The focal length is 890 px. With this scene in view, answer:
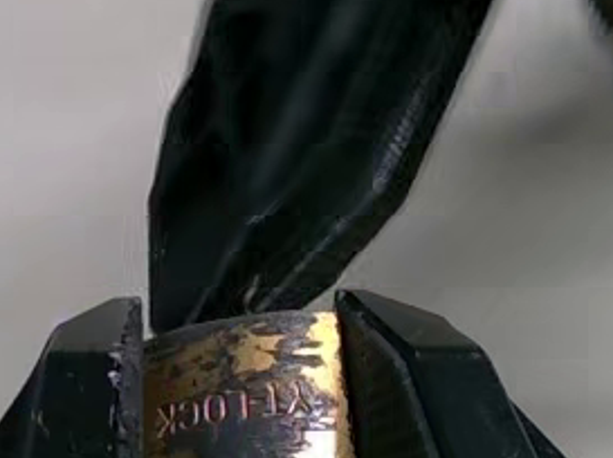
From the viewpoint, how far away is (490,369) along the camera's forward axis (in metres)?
0.079

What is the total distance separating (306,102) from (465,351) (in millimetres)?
38

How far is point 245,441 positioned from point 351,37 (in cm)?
4.9

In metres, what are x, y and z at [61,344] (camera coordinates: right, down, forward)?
(-0.023, 0.011, 0.080)

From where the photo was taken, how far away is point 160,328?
106 millimetres

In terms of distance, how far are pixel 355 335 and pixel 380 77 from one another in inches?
1.34

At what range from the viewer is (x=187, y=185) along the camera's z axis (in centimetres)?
11.1

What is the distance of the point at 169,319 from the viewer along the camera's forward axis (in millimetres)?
105

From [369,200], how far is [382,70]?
0.015 metres

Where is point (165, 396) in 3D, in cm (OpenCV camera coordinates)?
(-1.4, 1.7, 8.8)

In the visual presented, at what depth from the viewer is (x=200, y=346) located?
9.0 cm

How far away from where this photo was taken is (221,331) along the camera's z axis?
0.299ft

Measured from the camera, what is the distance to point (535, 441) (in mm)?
74

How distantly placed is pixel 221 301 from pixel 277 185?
0.59 inches

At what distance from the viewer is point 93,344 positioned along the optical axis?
3.15 inches

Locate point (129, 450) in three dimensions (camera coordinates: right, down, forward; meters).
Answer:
(-0.015, 0.019, 0.074)

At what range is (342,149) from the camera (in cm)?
10.5
